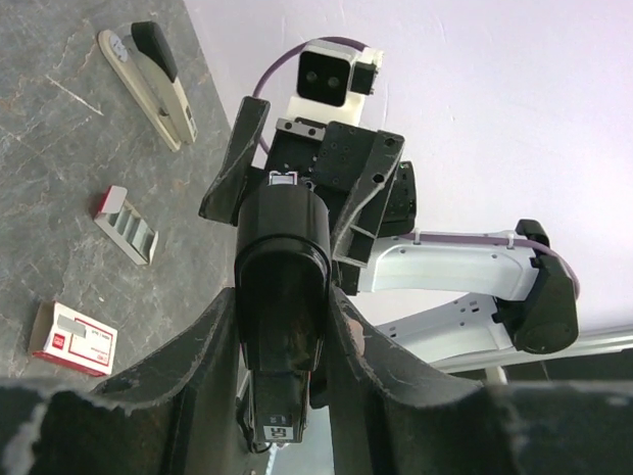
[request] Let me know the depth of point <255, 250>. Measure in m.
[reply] 0.117
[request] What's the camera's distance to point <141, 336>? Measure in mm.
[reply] 407
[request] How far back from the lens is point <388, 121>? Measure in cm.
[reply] 77.7
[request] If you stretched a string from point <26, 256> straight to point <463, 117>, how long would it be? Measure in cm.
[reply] 68.4
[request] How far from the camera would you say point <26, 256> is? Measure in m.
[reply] 0.302
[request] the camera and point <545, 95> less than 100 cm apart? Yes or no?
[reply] Yes
